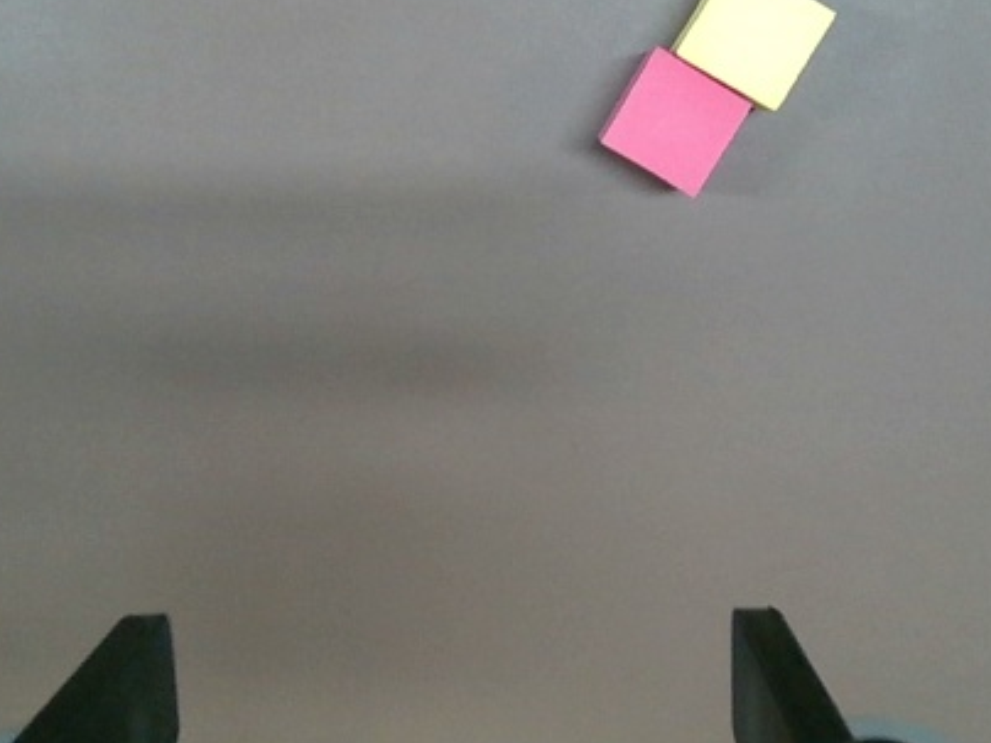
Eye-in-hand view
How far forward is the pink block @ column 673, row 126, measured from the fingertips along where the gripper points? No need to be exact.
0.36m forward.
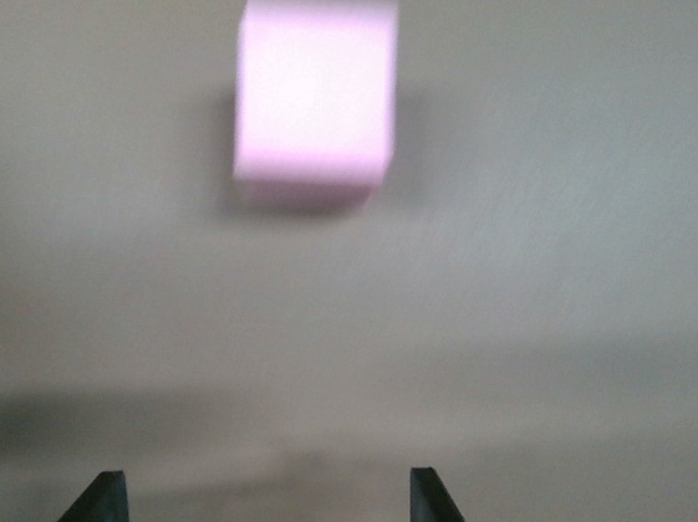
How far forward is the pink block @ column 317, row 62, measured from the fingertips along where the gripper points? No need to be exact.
0.04m forward.
